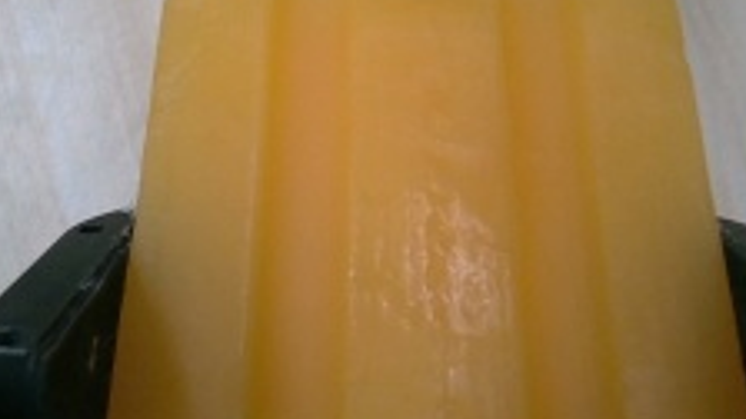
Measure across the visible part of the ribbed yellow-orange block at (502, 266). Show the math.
Real size ≈ 6.4 cm
Endpoints: (131, 266), (721, 266)
Apparent size = 721 − 131 = 590 px
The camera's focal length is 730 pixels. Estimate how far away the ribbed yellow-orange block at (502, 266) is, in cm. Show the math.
Depth = focal length × real size / apparent size = 730 × 6.4 / 590 = 7.9 cm
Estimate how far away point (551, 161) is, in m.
0.082
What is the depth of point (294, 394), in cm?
7.4
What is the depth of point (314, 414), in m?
0.073
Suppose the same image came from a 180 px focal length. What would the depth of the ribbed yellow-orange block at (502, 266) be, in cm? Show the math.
Depth = focal length × real size / apparent size = 180 × 6.4 / 590 = 2.0 cm
